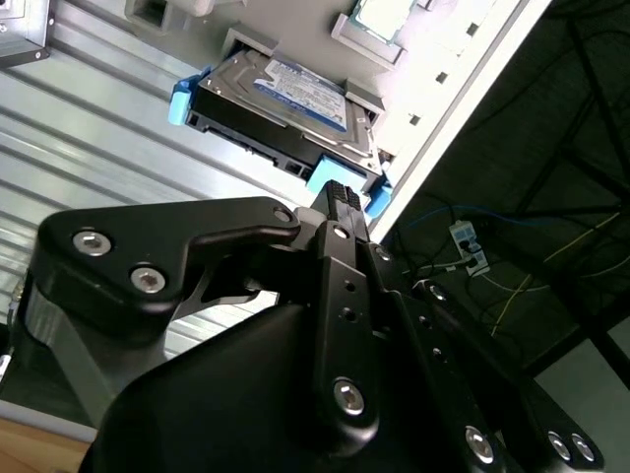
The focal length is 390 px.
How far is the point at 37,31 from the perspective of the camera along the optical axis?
0.302m

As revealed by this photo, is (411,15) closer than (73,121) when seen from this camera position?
Yes

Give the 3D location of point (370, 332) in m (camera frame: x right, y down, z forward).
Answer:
(0.012, 0.021, 0.083)

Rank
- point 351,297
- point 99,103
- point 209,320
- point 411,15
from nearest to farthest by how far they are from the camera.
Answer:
1. point 351,297
2. point 411,15
3. point 99,103
4. point 209,320

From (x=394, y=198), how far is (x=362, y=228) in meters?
0.246

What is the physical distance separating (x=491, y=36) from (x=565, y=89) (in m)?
0.998

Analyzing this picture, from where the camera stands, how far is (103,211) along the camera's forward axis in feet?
0.263

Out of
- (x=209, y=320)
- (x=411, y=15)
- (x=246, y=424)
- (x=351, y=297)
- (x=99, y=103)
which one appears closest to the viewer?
(x=246, y=424)

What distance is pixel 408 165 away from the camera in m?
0.362

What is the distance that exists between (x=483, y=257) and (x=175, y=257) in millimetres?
1420

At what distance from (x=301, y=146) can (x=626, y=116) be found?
132.1 cm

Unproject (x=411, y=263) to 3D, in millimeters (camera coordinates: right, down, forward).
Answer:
(358, 106, 1420)

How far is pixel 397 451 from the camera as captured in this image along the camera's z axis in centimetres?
6.7

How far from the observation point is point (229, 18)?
0.297 metres

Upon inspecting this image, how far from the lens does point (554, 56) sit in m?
1.044

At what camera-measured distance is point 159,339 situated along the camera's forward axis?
74 mm

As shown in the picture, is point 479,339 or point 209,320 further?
point 209,320

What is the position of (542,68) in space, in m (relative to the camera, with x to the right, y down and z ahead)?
(0.630, -0.457, 1.060)

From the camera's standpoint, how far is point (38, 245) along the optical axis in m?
0.068

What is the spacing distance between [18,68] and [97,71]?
68 mm

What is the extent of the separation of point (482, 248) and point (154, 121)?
4.081ft

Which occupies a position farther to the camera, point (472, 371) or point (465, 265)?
point (465, 265)

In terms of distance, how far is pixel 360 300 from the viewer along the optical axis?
9.2cm
